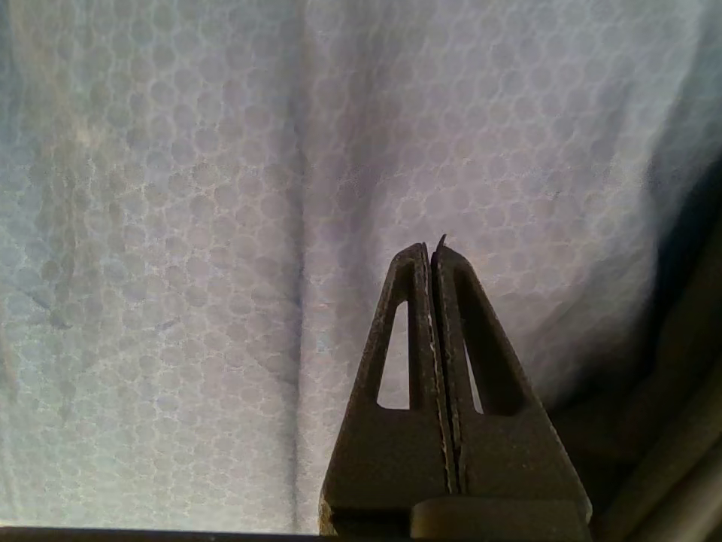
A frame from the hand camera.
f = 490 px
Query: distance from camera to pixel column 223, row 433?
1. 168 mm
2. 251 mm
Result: 1
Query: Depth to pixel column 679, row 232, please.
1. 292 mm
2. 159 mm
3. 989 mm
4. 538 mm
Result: 2
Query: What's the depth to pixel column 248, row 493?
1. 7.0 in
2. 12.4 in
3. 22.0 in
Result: 1
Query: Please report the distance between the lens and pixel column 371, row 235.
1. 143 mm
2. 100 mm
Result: 1
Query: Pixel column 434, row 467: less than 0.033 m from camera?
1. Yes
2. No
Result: 2
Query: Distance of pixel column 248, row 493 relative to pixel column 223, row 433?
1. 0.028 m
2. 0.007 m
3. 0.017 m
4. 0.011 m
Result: 1
